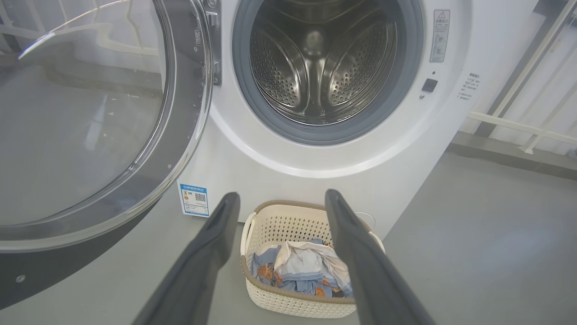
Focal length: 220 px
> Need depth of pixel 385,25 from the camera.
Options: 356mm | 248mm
356mm
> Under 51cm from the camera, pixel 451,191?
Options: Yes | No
No
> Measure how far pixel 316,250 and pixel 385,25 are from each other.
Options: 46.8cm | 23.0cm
46.8cm
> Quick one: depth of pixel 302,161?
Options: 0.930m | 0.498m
0.498m
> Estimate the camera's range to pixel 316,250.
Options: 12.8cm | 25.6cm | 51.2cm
51.2cm
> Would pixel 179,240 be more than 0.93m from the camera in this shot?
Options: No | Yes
No
